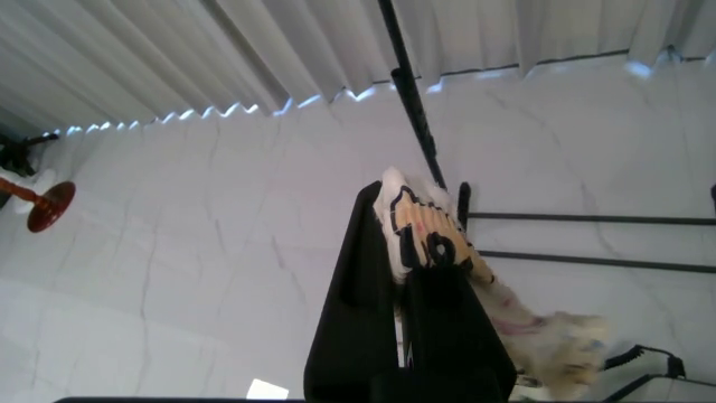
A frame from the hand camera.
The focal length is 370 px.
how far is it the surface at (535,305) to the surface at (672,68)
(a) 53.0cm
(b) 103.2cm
b
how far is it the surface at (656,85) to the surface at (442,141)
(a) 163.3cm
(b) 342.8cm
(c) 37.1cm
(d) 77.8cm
d
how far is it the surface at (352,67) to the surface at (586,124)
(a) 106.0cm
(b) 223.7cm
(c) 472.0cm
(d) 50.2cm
a
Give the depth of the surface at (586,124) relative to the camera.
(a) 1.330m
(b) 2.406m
a
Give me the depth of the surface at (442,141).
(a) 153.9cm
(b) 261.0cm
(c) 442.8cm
a
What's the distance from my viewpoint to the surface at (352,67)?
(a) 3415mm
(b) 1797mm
b
